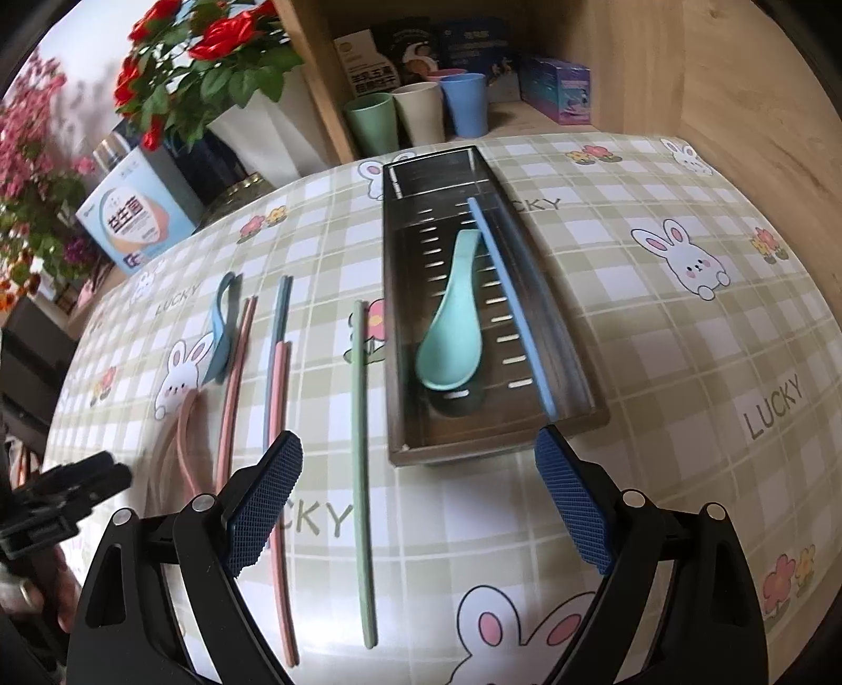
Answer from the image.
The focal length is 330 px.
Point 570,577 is 0.000 m above the table.
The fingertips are 0.045 m off the table.
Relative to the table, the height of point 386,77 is 0.092 m.
